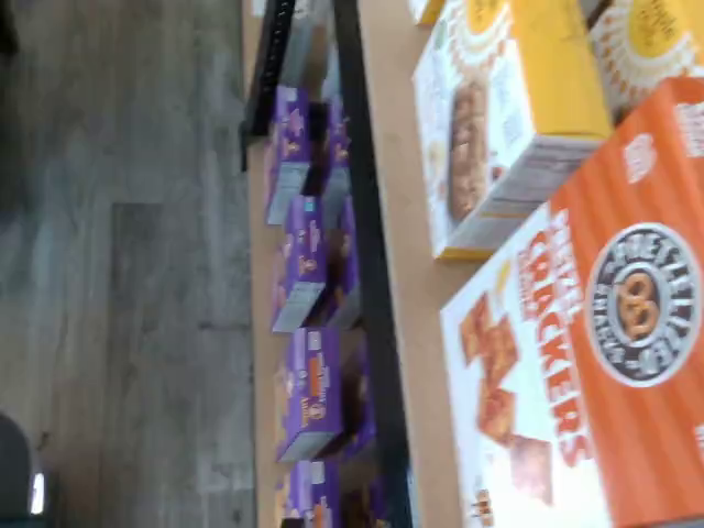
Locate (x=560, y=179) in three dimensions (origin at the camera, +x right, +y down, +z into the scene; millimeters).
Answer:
(102, -49, 342)

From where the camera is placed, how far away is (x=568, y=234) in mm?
274

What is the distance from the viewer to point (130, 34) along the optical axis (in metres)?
1.340

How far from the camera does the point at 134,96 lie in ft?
4.186

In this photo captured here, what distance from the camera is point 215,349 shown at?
1097 millimetres

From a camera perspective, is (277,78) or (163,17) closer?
(277,78)

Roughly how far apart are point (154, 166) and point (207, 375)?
0.408 meters

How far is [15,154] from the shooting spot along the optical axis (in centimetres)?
116.2

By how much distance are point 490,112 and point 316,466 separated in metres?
0.554

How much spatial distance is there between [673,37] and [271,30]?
2.341ft

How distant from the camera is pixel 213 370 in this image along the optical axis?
3.550ft

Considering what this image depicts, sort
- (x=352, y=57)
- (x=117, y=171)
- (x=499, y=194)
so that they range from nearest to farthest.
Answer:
1. (x=499, y=194)
2. (x=352, y=57)
3. (x=117, y=171)

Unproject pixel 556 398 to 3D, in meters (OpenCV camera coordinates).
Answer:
(0.080, 0.051, 0.275)

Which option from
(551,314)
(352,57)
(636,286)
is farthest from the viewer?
(352,57)

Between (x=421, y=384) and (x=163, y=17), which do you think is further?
(x=163, y=17)

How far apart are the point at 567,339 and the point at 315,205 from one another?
705 mm

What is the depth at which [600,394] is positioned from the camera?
0.247m

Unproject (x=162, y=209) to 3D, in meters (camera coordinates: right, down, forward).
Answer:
(-0.354, -0.118, 1.182)

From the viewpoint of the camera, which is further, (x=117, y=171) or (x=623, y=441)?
(x=117, y=171)

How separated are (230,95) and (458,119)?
3.362 ft

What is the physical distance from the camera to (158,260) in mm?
1139

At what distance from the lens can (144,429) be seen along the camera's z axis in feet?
3.329

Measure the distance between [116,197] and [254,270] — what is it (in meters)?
0.288
